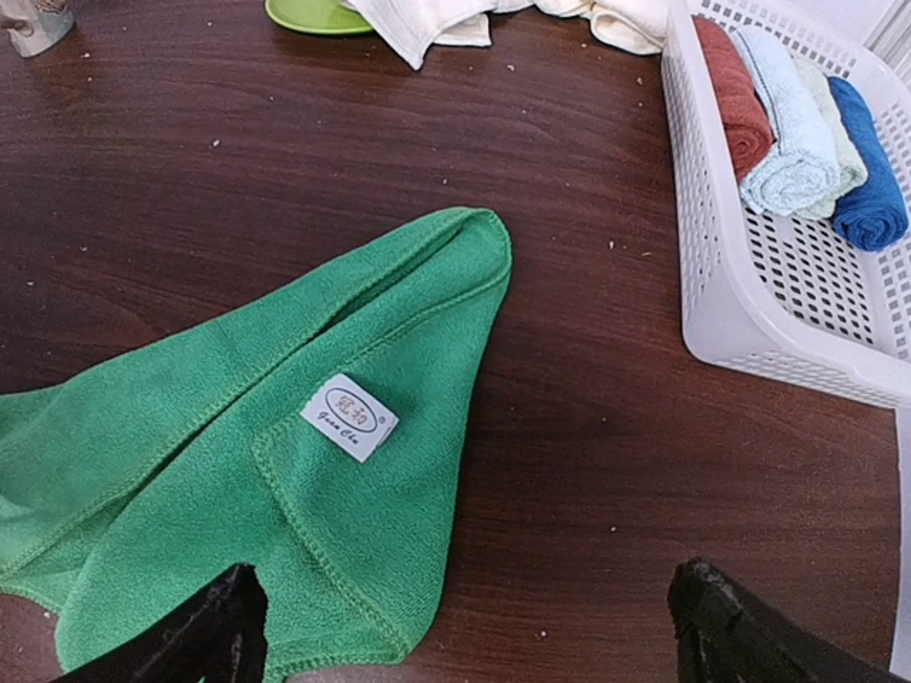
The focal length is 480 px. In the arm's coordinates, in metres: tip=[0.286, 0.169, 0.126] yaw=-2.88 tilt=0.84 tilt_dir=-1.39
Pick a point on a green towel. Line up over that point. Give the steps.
Green towel: pixel (168, 466)
Going straight down, the gripper lands at: (448, 570)
Error right in the picture ≈ -0.124 m
Error up in the picture ≈ 0.036 m
Picture right, in the arm's axes = (cos(yaw), sin(yaw)) = (cos(-2.88), sin(-2.88)) = (-0.966, -0.259)
Picture up, in the arm's axes = (-sin(yaw), cos(yaw)) = (0.259, -0.966)
Move = error right · picture right + error up · picture up = -0.124 · (-0.966, -0.259) + 0.036 · (0.259, -0.966) = (0.129, -0.003) m
New position = tip + move = (0.286, 0.169) + (0.129, -0.003) = (0.415, 0.166) m
Length of the move = √(0.129² + (-0.003)²) = 0.129 m
Lined up before moving (within 0.02 m)? 0.129 ≥ 0.02, so no
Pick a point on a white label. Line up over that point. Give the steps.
White label: pixel (343, 411)
Going straight down, the gripper lands at: (448, 570)
Error right in the picture ≈ -0.043 m
Error up in the picture ≈ 0.063 m
Picture right, in the arm's axes = (cos(yaw), sin(yaw)) = (cos(-2.88), sin(-2.88)) = (-0.966, -0.259)
Picture up, in the arm's axes = (-sin(yaw), cos(yaw)) = (0.259, -0.966)
Move = error right · picture right + error up · picture up = -0.043 · (-0.966, -0.259) + 0.063 · (0.259, -0.966) = (0.058, -0.050) m
New position = tip + move = (0.286, 0.169) + (0.058, -0.050) = (0.344, 0.119) m
Length of the move = √(0.058² + (-0.050)²) = 0.077 m
Lined up before moving (within 0.02 m)? 0.077 ≥ 0.02, so no
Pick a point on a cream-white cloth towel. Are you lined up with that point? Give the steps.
Cream-white cloth towel: pixel (851, 171)
Going straight down, the gripper lands at: (448, 570)
Error right in the picture ≈ 0.285 m
Error up in the picture ≈ 0.222 m
Picture right, in the arm's axes = (cos(yaw), sin(yaw)) = (cos(-2.88), sin(-2.88)) = (-0.966, -0.259)
Picture up, in the arm's axes = (-sin(yaw), cos(yaw)) = (0.259, -0.966)
Move = error right · picture right + error up · picture up = 0.285 · (-0.966, -0.259) + 0.222 · (0.259, -0.966) = (-0.218, -0.288) m
New position = tip + move = (0.286, 0.169) + (-0.218, -0.288) = (0.068, -0.119) m
Length of the move = √((-0.218)² + (-0.288)²) = 0.361 m
Lined up (within 0.02 m)? 0.361 ≥ 0.02, so no
